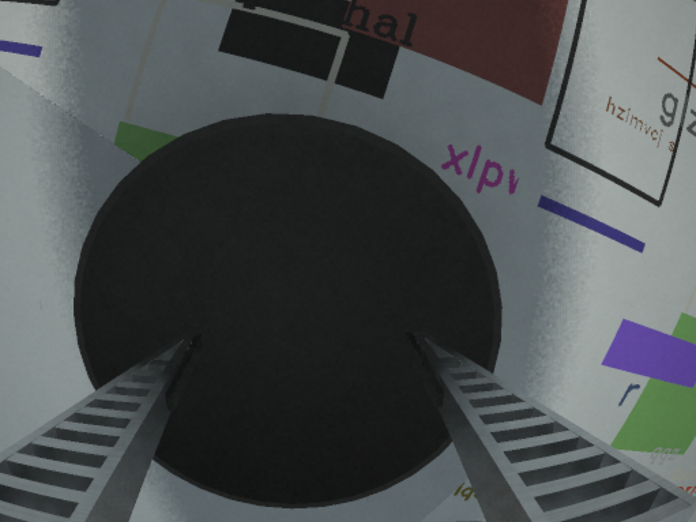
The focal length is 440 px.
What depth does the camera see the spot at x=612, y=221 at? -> 18.7 cm
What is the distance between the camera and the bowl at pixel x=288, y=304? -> 18.3 cm
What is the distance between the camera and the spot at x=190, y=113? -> 16.4 cm
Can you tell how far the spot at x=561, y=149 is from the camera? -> 17.6 cm
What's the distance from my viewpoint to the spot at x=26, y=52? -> 14.8 cm
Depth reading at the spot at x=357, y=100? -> 16.7 cm
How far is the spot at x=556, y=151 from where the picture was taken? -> 17.7 cm
